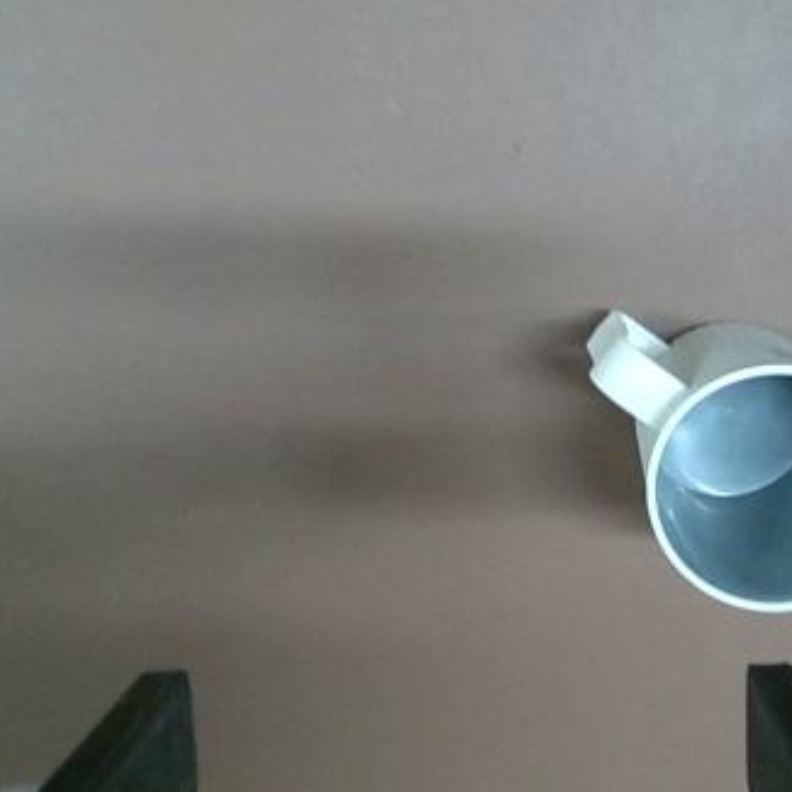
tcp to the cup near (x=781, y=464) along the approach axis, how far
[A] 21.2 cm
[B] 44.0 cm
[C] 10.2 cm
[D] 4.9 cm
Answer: A
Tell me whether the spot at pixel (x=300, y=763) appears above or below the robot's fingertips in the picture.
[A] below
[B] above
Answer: A
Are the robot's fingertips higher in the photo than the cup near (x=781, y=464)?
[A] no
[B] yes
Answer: A
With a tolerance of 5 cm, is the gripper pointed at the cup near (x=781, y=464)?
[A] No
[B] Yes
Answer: A
